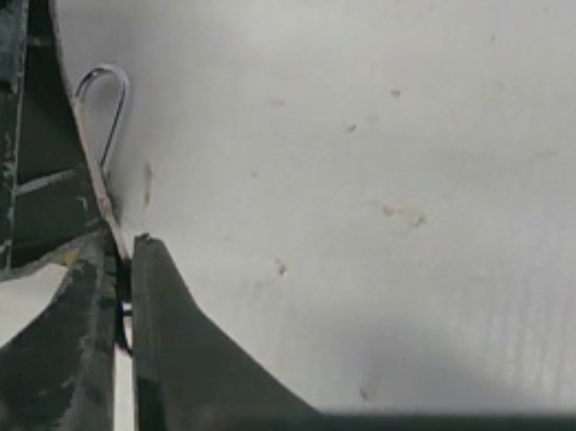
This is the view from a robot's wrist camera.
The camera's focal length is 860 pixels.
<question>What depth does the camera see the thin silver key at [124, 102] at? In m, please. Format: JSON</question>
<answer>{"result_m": 0.294}</answer>
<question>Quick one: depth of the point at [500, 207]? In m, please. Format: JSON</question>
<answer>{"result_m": 0.245}</answer>
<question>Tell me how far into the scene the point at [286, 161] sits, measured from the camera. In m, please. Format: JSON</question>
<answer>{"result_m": 0.269}</answer>
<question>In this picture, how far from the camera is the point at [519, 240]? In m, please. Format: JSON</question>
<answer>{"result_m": 0.242}</answer>
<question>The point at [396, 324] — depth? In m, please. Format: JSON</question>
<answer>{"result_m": 0.247}</answer>
